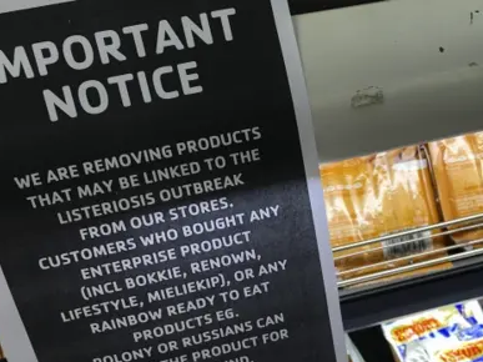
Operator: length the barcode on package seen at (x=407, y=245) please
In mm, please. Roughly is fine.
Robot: Around 51 millimetres.
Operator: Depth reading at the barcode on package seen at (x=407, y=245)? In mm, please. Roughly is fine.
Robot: Around 1016 millimetres.
